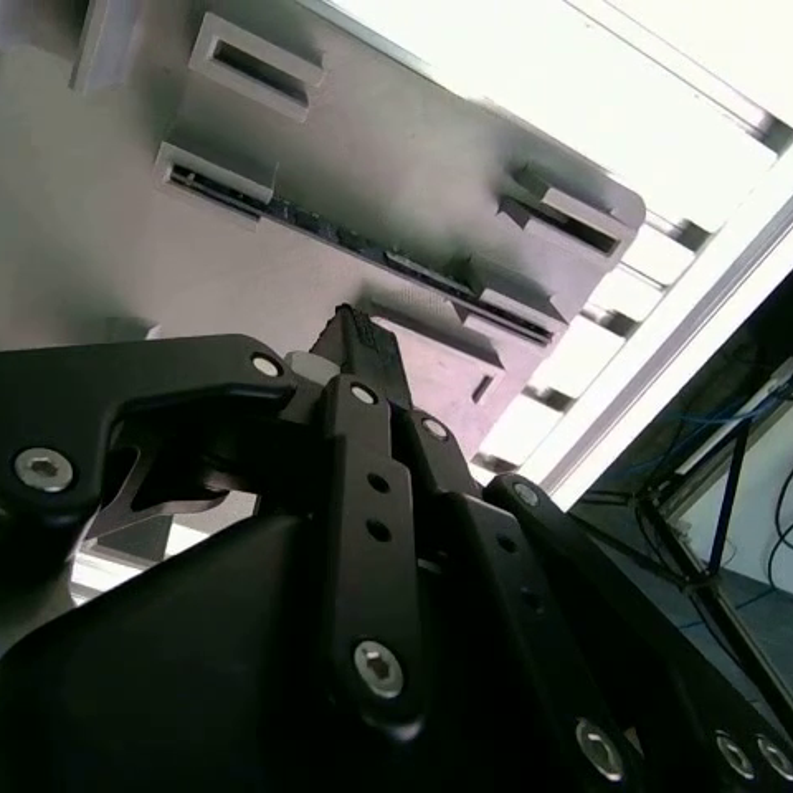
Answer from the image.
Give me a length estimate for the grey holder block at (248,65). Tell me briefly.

It comes to about 3.6 centimeters.

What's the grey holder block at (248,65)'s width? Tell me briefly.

I'd say 1.5 centimeters.

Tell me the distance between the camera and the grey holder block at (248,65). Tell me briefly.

18.4 centimeters, roughly.

